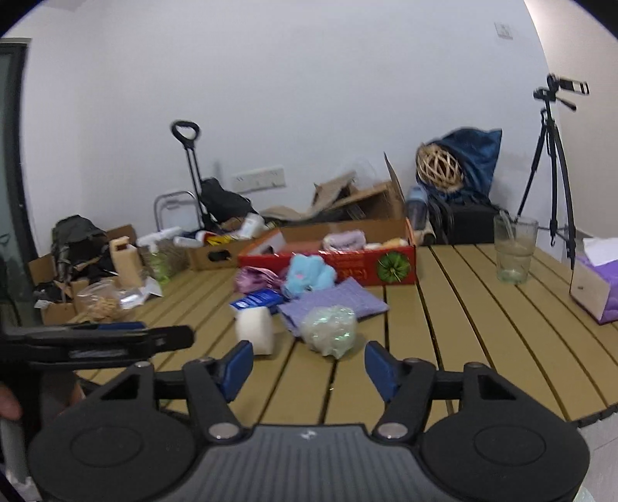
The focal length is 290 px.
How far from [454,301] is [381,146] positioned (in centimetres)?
91.2

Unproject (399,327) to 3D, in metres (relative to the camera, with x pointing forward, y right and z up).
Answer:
(0.364, 0.119, -0.063)

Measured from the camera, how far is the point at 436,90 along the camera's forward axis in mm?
936

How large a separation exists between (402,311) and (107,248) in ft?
4.043

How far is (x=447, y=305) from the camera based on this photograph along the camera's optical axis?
15.31 inches

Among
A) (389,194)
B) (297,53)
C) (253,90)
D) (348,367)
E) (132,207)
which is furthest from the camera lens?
(132,207)

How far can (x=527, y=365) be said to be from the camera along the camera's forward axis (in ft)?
0.776

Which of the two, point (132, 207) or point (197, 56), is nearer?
point (197, 56)

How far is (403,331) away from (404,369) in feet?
0.890

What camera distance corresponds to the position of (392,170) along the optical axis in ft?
2.786

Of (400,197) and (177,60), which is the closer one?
(400,197)

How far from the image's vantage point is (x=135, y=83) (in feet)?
3.681

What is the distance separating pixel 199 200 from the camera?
108.3 cm

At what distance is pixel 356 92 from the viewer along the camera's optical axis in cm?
101.5

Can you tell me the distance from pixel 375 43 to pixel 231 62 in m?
0.663

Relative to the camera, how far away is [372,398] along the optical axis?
25.6 cm

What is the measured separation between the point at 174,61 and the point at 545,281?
1.747 metres

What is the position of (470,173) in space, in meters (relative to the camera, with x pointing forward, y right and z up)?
(0.860, 0.573, 0.375)

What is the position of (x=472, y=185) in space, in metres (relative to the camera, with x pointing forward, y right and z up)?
(0.881, 0.586, 0.337)

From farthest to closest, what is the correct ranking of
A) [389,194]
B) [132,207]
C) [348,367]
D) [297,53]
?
[132,207]
[297,53]
[389,194]
[348,367]

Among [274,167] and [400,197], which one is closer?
[400,197]

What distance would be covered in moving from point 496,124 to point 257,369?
1.321 meters

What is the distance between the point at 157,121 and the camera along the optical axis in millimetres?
1204
